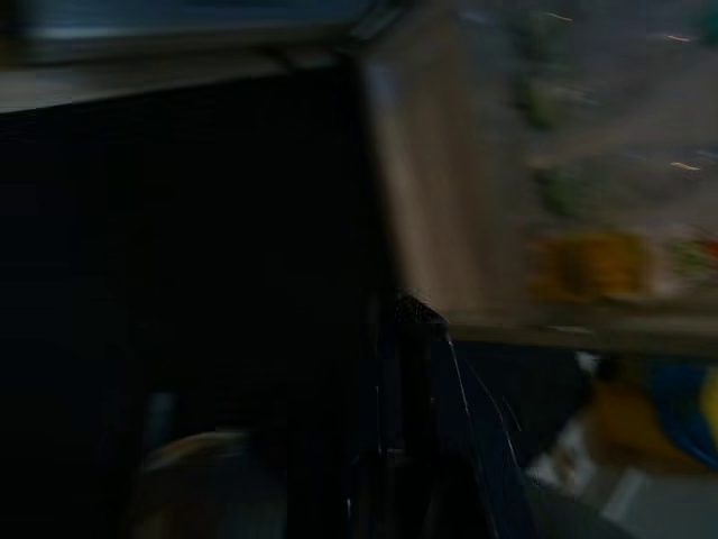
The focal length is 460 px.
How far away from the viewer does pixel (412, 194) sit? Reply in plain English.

Depth: 0.795 m.

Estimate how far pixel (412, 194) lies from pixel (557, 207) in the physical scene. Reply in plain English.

It comes to 0.324 m.

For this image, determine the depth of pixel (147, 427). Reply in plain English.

Around 0.548 m.

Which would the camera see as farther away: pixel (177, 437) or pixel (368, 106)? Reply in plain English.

Pixel (368, 106) sits farther back.

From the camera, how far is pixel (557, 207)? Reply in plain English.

Close to 0.503 m.

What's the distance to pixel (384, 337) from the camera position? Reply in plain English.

I'd say 0.087 m.

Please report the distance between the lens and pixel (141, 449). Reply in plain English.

The camera is 0.541 m from pixel (141, 449).

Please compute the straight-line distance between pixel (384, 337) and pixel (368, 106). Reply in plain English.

Best guess: 0.764 m.

